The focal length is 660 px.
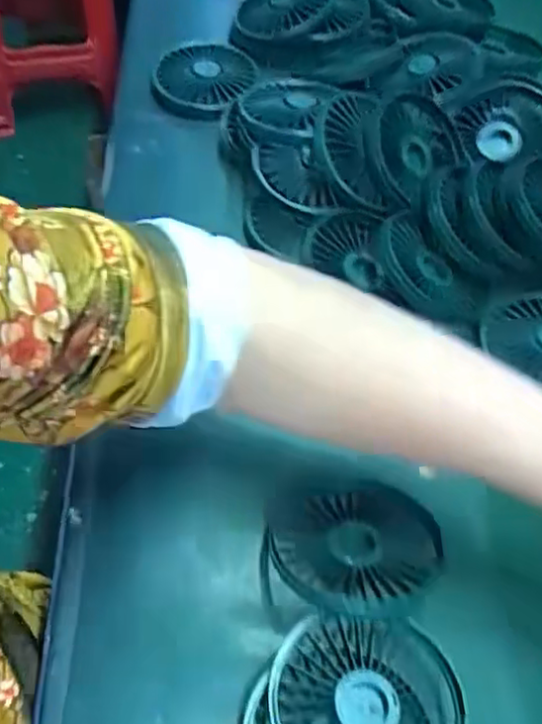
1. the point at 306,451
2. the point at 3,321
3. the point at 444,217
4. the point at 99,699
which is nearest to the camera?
the point at 3,321

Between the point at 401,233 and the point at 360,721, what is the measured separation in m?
0.294

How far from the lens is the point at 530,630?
0.342 m

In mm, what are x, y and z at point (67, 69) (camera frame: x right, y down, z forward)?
(-432, -608, 1409)

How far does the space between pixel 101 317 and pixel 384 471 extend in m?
0.199

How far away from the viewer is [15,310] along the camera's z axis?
212 mm

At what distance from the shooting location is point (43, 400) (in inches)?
9.58

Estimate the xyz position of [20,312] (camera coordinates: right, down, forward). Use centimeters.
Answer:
(-8.3, -1.6, 21.4)

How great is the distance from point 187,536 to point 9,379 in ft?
0.500

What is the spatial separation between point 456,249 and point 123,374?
29.0 centimetres

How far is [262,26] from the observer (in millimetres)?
562

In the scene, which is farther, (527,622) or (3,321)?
(527,622)

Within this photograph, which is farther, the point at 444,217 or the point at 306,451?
the point at 444,217

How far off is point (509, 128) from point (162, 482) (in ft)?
1.278

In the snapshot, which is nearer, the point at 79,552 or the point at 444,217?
the point at 79,552

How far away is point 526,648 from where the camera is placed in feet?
1.119

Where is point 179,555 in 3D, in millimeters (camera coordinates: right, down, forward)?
(-48, 102, 332)

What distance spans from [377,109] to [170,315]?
30.0cm

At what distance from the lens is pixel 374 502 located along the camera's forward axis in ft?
1.154

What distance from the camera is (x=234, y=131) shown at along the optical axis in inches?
20.07

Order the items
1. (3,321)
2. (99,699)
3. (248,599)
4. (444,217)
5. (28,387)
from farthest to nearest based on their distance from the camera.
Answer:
(444,217)
(248,599)
(99,699)
(28,387)
(3,321)

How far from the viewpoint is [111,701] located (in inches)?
11.56

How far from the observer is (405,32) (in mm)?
614
